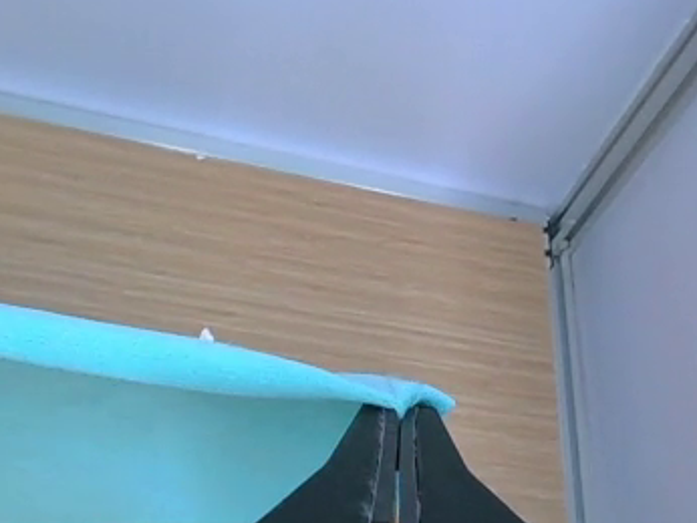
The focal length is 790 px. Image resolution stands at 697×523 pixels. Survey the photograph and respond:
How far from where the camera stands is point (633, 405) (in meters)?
0.621

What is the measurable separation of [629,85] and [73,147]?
47.9 centimetres

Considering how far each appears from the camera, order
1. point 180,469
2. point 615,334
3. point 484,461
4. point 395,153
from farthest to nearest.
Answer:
point 395,153
point 615,334
point 484,461
point 180,469

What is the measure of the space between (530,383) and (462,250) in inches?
5.61

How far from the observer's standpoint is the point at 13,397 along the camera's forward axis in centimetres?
16.8

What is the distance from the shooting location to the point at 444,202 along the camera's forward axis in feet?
2.513

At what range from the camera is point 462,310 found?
69.2cm

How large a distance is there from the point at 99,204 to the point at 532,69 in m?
0.378

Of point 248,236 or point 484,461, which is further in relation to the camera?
point 248,236

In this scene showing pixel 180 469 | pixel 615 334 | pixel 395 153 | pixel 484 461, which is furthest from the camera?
pixel 395 153

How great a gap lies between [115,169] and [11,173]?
0.081 m

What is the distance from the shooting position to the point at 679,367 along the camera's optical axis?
0.574 meters

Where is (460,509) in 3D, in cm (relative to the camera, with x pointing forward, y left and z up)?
(8.7, -1.3, -2.8)

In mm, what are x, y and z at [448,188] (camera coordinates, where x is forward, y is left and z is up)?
(778, -99, 72)

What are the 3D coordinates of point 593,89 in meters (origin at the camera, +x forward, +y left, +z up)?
(0.679, -0.212, 0.149)

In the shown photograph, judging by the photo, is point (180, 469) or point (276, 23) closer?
point (180, 469)

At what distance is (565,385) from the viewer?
26.94 inches

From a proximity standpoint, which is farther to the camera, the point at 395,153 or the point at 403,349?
the point at 395,153

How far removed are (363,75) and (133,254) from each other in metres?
0.243

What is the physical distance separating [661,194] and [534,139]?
134mm

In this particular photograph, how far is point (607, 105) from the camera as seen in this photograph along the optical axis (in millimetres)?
691

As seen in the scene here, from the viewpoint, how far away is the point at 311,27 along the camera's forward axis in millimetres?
653

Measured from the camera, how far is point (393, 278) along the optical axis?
696 mm
